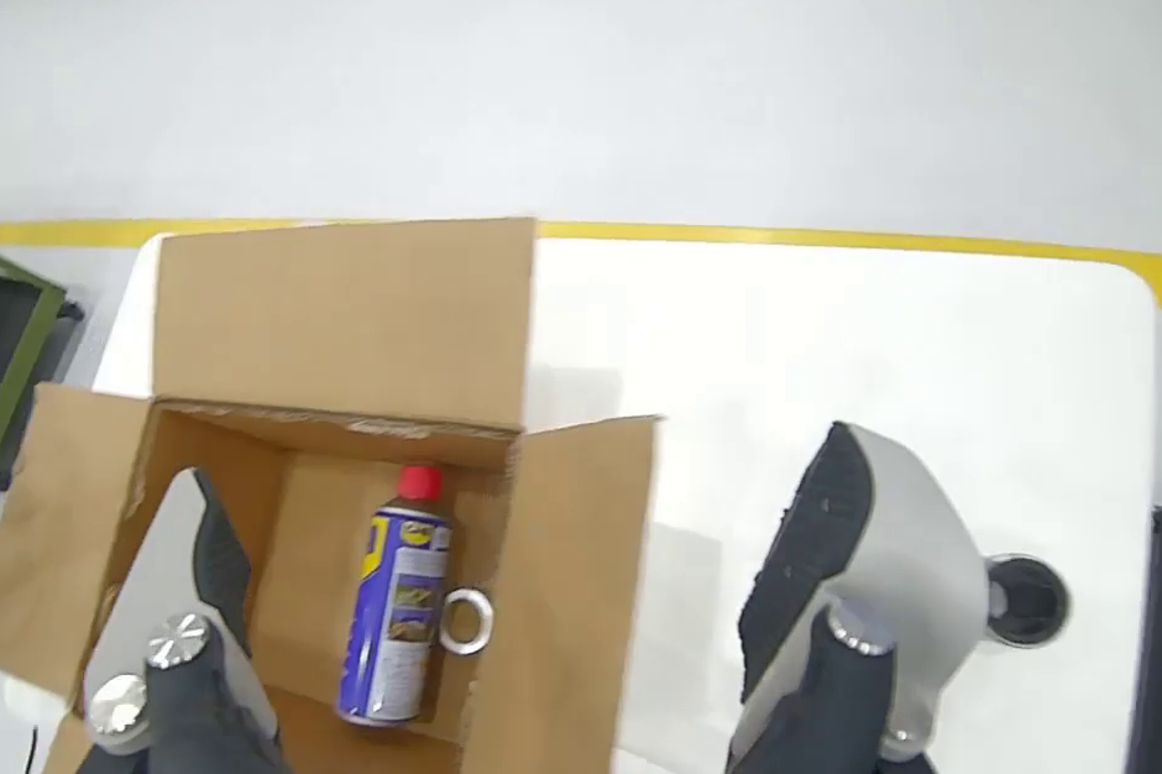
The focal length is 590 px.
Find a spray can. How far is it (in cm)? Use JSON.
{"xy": [402, 569], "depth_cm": 44.0}
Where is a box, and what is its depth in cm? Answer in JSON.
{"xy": [314, 360], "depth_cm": 37.5}
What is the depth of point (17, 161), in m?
2.182
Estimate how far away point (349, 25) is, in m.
1.741
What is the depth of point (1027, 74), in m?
1.029
